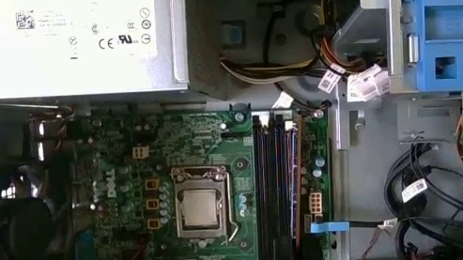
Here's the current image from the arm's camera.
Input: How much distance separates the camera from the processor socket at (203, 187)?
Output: Roughly 33.9 centimetres from the viewpoint.
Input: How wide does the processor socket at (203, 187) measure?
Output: That'd be about 5.0 centimetres.
